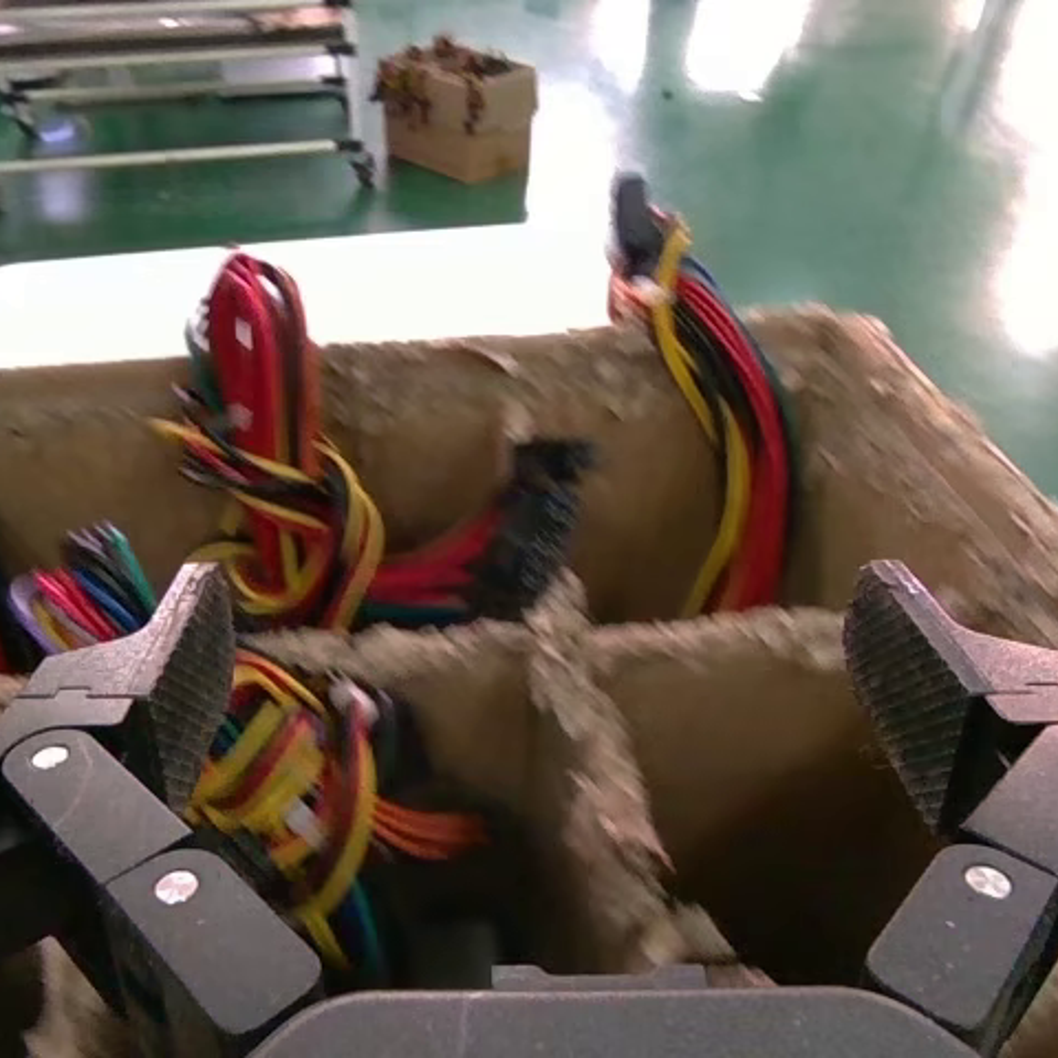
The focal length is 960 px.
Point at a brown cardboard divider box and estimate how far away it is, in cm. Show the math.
Location: (455, 93)
Opposite edges: (378, 85), (531, 135)
Size in the image = √((531 − 378)² + (135 − 85)²) = 161 px
Real size ≈ 47.0 cm
Distance = focal length × real size / size in the image = 960 × 47.0 / 161 = 280.2 cm
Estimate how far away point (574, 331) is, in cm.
25.7
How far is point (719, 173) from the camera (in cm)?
295.1
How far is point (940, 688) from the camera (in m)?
0.12
